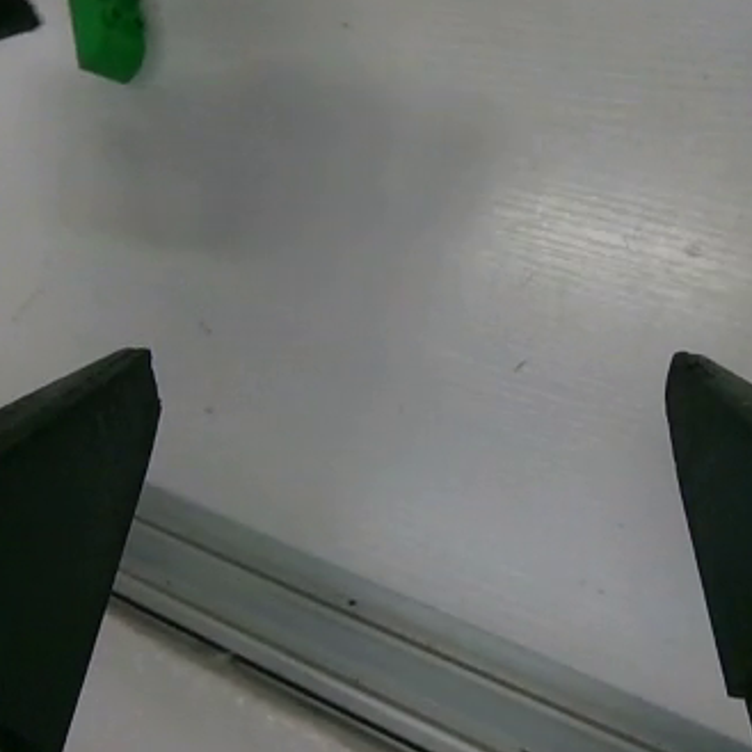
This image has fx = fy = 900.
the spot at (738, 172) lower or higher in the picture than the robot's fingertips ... higher
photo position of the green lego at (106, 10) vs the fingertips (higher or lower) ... higher
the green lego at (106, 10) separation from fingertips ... 14.6 inches
